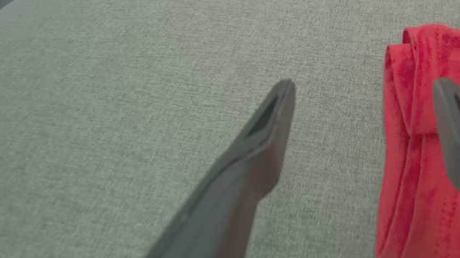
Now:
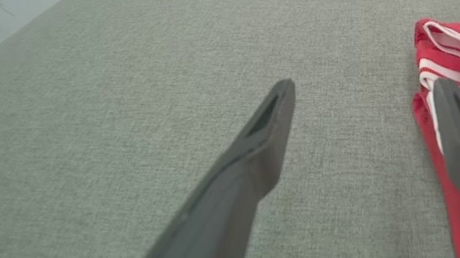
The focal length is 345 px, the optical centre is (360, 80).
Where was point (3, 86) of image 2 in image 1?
[59, 13]
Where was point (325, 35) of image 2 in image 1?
out of view
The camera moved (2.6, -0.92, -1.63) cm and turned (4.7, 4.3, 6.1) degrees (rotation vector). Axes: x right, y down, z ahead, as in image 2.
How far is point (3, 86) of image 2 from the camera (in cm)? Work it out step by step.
Same point in image 1: (59, 13)
Lens distortion: too large to triangulate
Depth by eye ≈ 23.7 cm
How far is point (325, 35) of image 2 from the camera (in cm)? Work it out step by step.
Same point in image 1: out of view, so can't triangulate
Depth by eye ≈ 26.7 cm
